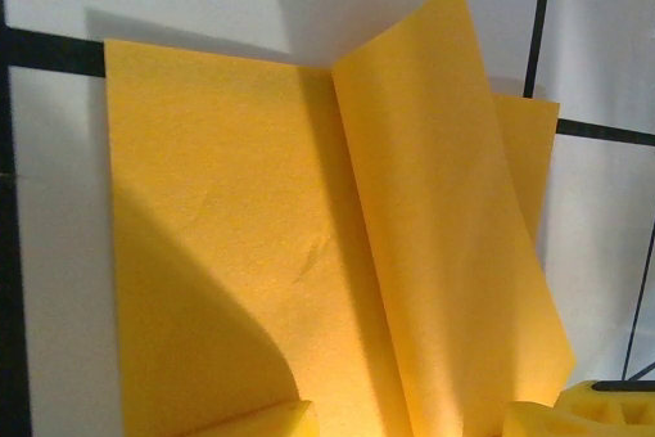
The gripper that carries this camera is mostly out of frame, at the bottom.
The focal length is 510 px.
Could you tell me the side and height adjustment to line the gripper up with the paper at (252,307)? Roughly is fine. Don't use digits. two centimetres to the left / three centimetres up
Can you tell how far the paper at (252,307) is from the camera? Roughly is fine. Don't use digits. eight centimetres
